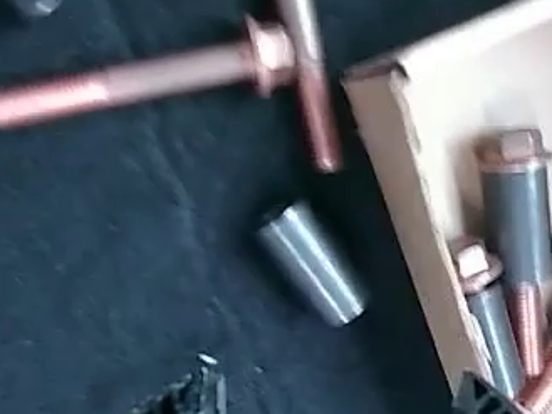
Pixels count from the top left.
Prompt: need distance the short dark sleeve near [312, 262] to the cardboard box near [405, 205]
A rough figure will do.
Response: Looks like 3 cm.

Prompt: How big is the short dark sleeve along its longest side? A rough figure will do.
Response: 4 cm end to end.

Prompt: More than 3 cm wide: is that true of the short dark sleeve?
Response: nope

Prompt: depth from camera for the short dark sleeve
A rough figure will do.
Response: I'd say 20 cm.

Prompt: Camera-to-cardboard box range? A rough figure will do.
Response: I'd estimate 21 cm.

